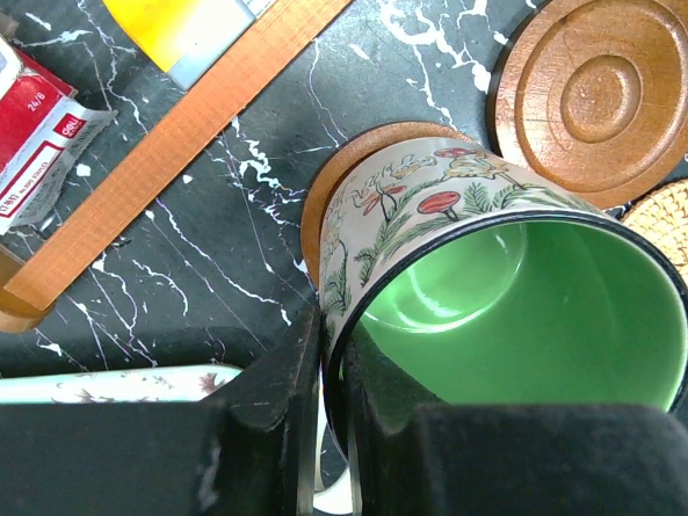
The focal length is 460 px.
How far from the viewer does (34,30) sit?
0.19 metres

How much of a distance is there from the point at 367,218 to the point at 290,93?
10.2cm

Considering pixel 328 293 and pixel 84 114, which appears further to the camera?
pixel 84 114

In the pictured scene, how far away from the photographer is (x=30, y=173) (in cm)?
18.3

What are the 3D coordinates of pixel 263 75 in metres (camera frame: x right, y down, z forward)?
(-0.033, -0.075, 0.187)

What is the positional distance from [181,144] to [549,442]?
0.19 meters

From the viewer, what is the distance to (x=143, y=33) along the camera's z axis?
17.5 cm

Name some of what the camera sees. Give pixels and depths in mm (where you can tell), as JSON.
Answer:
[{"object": "woven coaster", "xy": [682, 233], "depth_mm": 253}, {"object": "smooth brown coaster", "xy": [344, 168]}, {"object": "ringed wood coaster", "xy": [601, 87], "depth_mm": 221}, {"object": "green mug", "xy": [520, 313], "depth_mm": 183}, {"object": "black marbled table", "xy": [208, 268], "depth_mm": 239}]

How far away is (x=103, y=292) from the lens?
23.8cm

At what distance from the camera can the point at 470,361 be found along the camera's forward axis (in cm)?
18.2

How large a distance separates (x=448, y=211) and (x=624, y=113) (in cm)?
17.0

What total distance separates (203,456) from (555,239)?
161 millimetres

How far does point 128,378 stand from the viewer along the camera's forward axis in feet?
0.77

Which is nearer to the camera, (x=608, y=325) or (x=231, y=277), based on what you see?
(x=608, y=325)

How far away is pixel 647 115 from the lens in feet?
0.74

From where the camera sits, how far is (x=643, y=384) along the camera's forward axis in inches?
5.24

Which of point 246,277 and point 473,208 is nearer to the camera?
point 473,208

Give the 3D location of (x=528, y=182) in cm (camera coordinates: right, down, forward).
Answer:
(5.1, -2.1, 12.6)
